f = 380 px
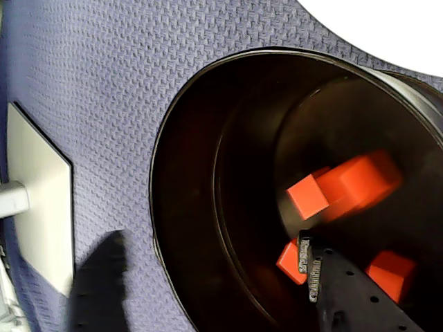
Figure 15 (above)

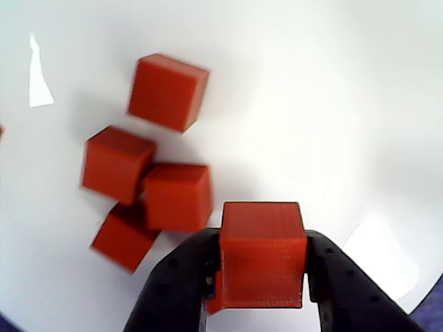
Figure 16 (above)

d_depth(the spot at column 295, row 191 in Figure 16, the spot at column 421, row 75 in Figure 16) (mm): 25
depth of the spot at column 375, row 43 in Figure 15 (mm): 167
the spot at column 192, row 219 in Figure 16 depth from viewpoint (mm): 148
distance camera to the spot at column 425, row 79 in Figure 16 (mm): 136
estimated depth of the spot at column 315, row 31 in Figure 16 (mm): 136
